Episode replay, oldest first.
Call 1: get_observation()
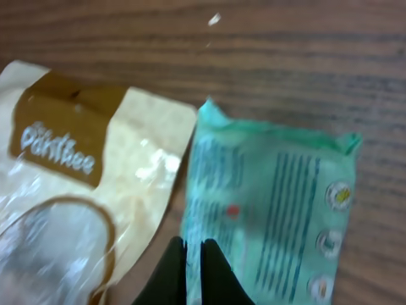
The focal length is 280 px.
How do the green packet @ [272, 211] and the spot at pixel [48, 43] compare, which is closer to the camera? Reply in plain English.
From the camera's viewpoint, the closer of the green packet @ [272, 211] and the spot at pixel [48, 43] is the green packet @ [272, 211].
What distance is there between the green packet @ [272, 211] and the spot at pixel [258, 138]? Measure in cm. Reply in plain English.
The spot at pixel [258, 138] lies at a distance from the green packet @ [272, 211] of about 3.2 cm.
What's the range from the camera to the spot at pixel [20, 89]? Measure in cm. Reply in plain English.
Along the camera's viewing axis, the spot at pixel [20, 89] is 17.4 cm out.
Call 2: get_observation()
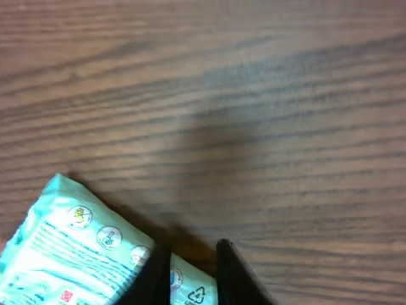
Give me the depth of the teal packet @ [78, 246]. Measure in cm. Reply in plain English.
The teal packet @ [78, 246] appears at a camera distance of 14.2 cm.
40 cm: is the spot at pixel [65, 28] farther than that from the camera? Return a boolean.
False
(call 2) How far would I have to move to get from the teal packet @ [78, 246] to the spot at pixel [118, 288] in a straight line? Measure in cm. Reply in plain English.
The Euclidean distance from the teal packet @ [78, 246] to the spot at pixel [118, 288] measures 3.1 cm.
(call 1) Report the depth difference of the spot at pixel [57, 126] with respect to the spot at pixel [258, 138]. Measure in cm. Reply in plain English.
The spot at pixel [57, 126] sits deeper in the scene than the spot at pixel [258, 138], by 4.4 cm.
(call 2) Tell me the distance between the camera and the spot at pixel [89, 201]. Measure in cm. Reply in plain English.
The spot at pixel [89, 201] has a depth from the camera of 15.1 cm.
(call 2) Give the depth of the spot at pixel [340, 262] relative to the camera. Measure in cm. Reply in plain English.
From the lens, the spot at pixel [340, 262] is about 15.9 cm away.
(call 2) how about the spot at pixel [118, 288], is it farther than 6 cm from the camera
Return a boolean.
True
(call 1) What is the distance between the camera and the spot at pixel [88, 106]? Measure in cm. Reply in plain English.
The distance from the camera to the spot at pixel [88, 106] is 15.7 cm.
